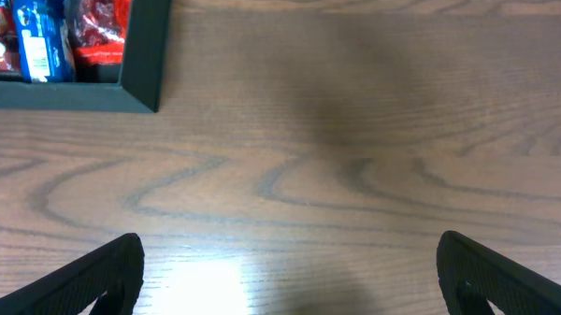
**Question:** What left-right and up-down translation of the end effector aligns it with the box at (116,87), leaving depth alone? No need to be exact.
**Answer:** Approximately 14cm to the left and 1cm up.

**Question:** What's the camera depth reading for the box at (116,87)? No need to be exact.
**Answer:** The box at (116,87) sits about 25cm away.

